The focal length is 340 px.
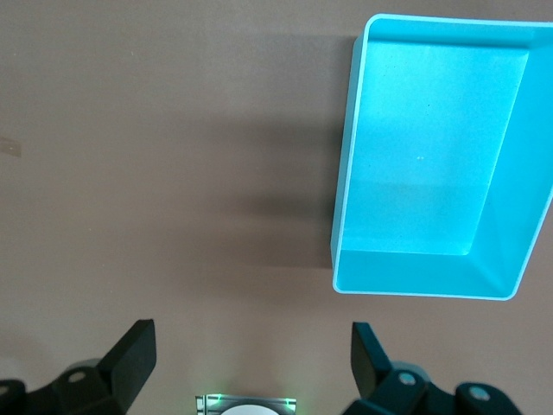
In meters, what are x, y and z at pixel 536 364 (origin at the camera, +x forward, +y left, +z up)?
(0.605, -0.470, -0.284)

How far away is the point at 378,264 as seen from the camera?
494 mm

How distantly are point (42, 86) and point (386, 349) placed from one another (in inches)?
26.52

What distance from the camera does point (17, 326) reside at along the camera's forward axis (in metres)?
0.589

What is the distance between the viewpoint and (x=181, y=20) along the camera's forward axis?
1.339ft

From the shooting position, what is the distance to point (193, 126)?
0.456 meters

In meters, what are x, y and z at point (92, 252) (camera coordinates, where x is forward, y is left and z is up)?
(0.531, 0.298, -0.070)

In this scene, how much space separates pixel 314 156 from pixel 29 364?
0.652 meters

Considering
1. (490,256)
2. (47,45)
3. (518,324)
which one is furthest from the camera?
(518,324)

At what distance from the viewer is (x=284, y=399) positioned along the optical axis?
646mm

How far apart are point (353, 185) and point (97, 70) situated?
37.9 centimetres

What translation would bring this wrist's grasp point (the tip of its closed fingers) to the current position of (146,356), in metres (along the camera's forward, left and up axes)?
(-0.023, 0.045, -0.003)

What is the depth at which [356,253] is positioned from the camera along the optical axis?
0.520 m

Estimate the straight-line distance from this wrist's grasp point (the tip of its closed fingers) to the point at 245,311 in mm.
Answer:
424

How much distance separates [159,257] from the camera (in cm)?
53.2

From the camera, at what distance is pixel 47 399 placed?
0.101 metres

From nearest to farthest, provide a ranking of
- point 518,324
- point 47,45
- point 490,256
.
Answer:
1. point 47,45
2. point 490,256
3. point 518,324

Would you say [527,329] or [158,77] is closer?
[158,77]

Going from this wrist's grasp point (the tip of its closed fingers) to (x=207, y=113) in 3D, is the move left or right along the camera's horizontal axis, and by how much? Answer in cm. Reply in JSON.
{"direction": "left", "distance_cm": 8.5}

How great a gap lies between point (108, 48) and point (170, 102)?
98 mm

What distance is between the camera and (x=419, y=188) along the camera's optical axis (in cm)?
48.7

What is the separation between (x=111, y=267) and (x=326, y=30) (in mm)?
474

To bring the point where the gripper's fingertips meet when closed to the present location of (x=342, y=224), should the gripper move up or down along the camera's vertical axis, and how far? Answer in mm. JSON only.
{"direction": "up", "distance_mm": 41}

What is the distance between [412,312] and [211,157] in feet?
1.371

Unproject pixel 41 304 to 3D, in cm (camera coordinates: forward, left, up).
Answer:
(57.0, 40.8, -16.5)

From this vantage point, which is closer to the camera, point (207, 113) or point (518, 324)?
point (207, 113)

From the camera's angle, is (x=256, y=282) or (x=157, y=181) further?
(x=256, y=282)
